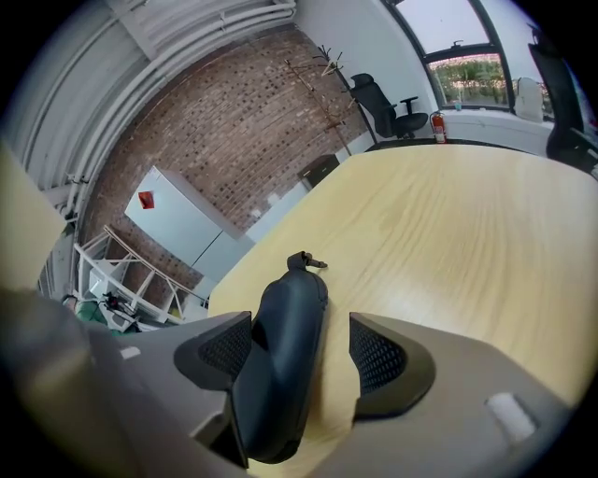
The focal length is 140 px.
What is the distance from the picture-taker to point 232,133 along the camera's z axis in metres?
1.326

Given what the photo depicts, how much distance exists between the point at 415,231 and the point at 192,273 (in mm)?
2466

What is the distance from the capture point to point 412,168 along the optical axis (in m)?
0.196

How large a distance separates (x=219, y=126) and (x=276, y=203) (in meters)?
1.213

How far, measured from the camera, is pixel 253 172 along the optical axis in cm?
161.6

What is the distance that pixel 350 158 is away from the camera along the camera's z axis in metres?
0.388

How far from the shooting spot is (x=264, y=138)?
1.485m

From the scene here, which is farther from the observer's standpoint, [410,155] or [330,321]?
[410,155]

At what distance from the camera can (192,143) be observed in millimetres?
1201

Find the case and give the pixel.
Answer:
(279, 393)

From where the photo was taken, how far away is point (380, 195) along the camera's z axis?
20.2 centimetres

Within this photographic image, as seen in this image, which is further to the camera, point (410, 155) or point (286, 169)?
point (286, 169)

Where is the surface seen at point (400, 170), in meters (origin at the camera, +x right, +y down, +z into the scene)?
(0.189, -0.135, 0.213)

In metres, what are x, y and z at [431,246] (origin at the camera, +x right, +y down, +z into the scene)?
(0.129, 0.003, 0.108)

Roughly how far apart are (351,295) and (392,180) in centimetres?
21.0

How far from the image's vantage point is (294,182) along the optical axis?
1855 mm

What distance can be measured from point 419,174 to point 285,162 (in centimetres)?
182.7

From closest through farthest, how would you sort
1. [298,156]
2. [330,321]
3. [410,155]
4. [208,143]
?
[330,321] < [410,155] < [208,143] < [298,156]
